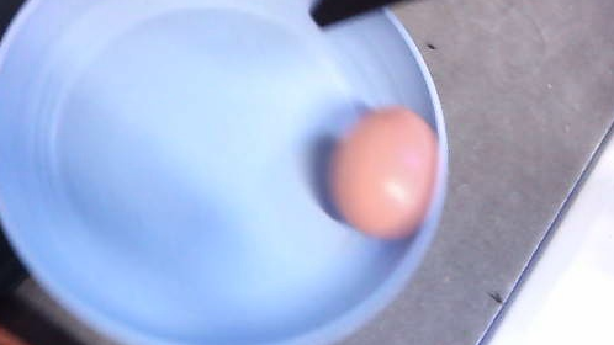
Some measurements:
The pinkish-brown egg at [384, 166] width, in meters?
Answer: 0.044 meters
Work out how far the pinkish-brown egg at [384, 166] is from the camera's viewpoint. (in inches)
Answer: 9.1 inches
